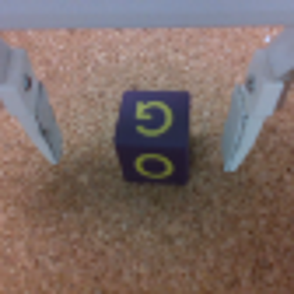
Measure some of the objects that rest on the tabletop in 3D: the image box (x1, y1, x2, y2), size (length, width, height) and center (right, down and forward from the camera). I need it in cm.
dark purple cube: [116, 91, 189, 186]; [3.4, 3.4, 3.5]; [0.5, -0.4, 18.8] cm

